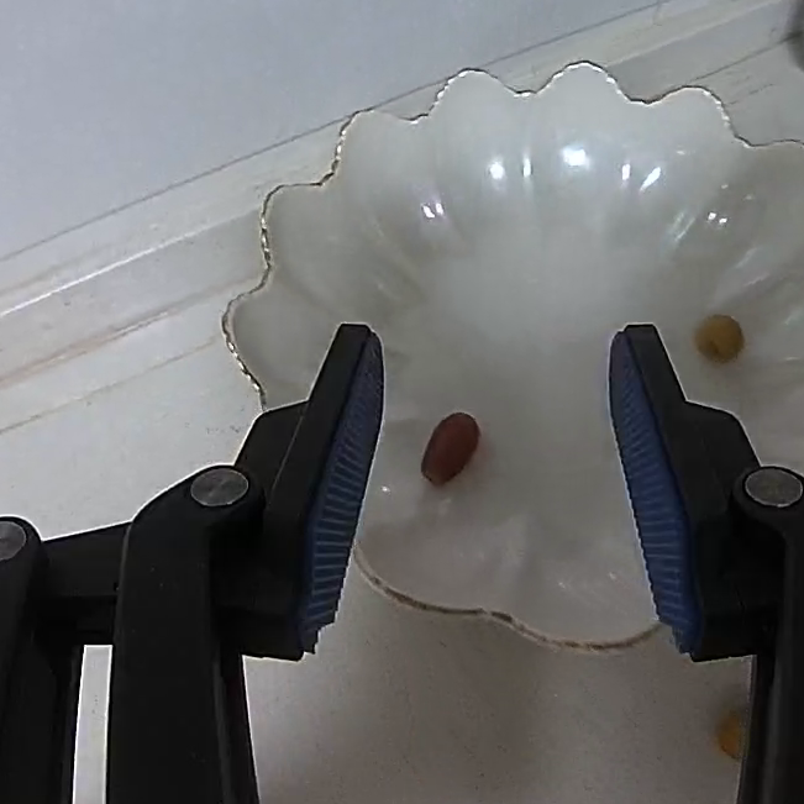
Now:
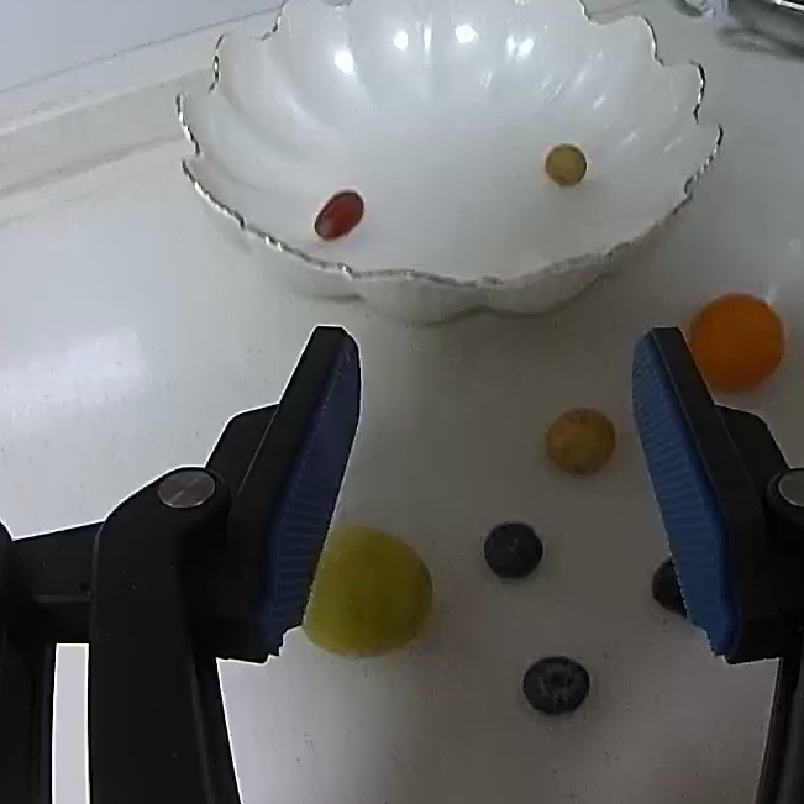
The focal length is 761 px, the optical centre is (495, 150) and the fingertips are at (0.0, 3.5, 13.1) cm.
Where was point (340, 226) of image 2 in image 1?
[452, 466]
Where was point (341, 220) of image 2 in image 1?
[453, 457]
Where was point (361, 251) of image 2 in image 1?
[480, 494]
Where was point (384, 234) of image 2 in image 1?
[505, 466]
